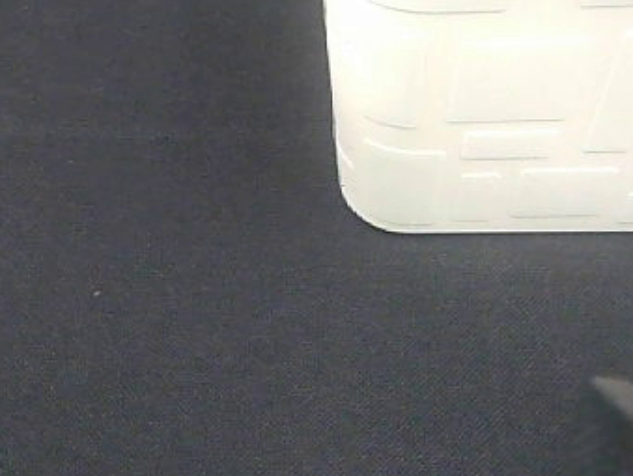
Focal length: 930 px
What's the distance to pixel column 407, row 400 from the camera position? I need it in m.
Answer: 0.39 meters from the camera.
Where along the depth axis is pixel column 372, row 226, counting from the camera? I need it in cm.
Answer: 45 centimeters from the camera.
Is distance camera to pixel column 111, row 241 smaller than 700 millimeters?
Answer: yes
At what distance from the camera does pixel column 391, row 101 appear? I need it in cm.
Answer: Estimated at 36 centimeters.
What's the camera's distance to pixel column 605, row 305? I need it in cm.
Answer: Close to 42 centimeters.
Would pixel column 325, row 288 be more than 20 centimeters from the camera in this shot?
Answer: yes
